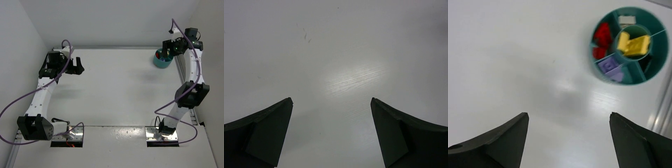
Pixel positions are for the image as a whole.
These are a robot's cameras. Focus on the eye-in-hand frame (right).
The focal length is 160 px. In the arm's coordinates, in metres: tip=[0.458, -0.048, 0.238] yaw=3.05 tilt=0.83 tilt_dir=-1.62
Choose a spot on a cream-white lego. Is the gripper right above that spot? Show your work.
Cream-white lego: pixel (627, 20)
Going straight down, the gripper lands at: (575, 99)
Gap right in the image ~ 0.107 m
Gap up in the image ~ 0.161 m
Image right, in the arm's axes = (cos(yaw), sin(yaw)) = (cos(3.05), sin(3.05)) = (-0.996, 0.091)
Image up, in the arm's axes = (-sin(yaw), cos(yaw)) = (-0.091, -0.996)
Move = gap right * image right + gap up * image up = 0.107 * (-0.996, 0.091) + 0.161 * (-0.091, -0.996) = (-0.121, -0.151) m
Target = tip + move = (0.458, -0.048) + (-0.121, -0.151) = (0.337, -0.199) m
Length of the move = sqrt((-0.121)**2 + (-0.151)**2) = 0.193 m
Lined up (within 0.02 m)? 0.193 >= 0.02, so no
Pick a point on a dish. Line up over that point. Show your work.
Dish: pixel (659, 54)
Going straight down, the gripper lands at: (575, 99)
Gap right in the image ~ 0.172 m
Gap up in the image ~ 0.094 m
Image right, in the arm's axes = (cos(yaw), sin(yaw)) = (cos(3.05), sin(3.05)) = (-0.996, 0.091)
Image up, in the arm's axes = (-sin(yaw), cos(yaw)) = (-0.091, -0.996)
Move = gap right * image right + gap up * image up = 0.172 * (-0.996, 0.091) + 0.094 * (-0.091, -0.996) = (-0.180, -0.078) m
Target = tip + move = (0.458, -0.048) + (-0.180, -0.078) = (0.278, -0.126) m
Length of the move = sqrt((-0.180)**2 + (-0.078)**2) = 0.196 m
Lined up to begin with (within 0.02 m)? 0.196 >= 0.02, so no
